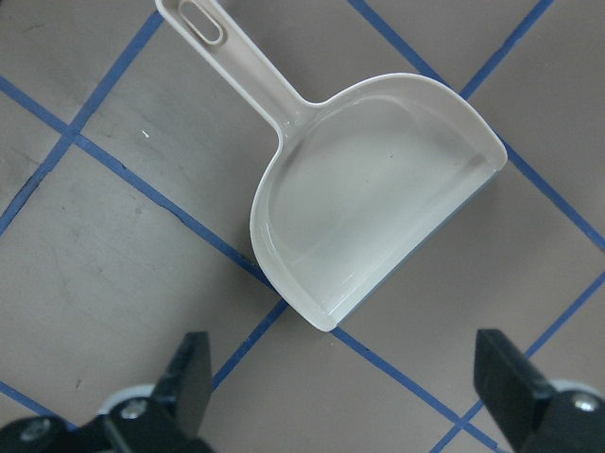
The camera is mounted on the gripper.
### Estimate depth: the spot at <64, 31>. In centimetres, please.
35.6 cm

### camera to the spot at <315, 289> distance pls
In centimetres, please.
42.1 cm

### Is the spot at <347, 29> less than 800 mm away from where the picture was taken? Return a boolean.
true

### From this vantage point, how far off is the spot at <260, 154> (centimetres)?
39.3 cm

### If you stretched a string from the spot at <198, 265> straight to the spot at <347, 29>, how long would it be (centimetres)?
24.8 cm

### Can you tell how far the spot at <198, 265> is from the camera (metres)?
0.409 m

